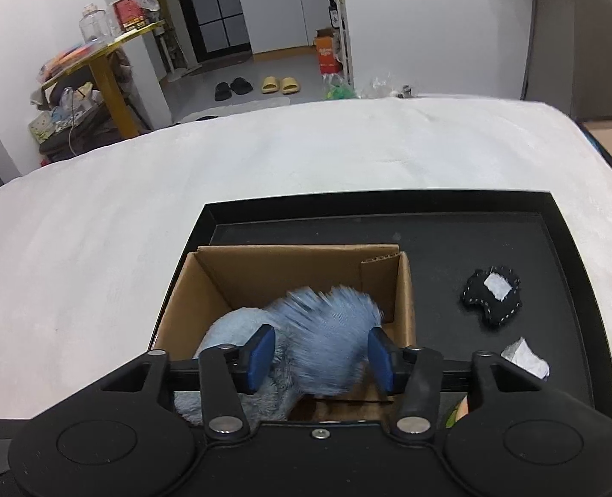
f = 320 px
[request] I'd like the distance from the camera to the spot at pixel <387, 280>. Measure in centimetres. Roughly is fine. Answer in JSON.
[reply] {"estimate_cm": 21}
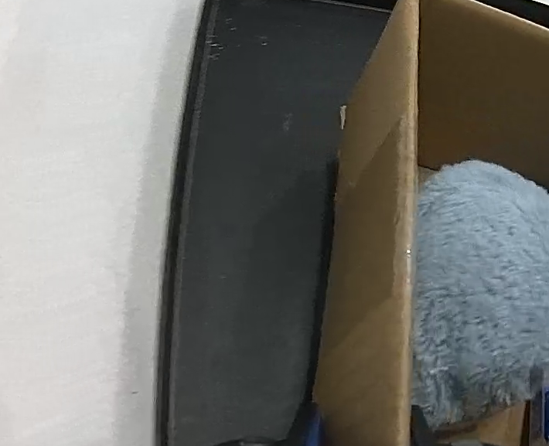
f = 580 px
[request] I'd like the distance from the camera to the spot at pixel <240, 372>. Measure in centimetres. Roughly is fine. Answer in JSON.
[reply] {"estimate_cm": 22}
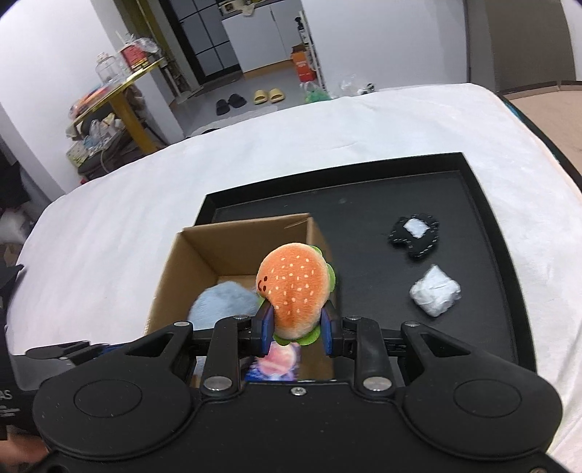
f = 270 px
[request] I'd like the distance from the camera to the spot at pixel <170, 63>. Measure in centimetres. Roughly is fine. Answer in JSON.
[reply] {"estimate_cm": 241}
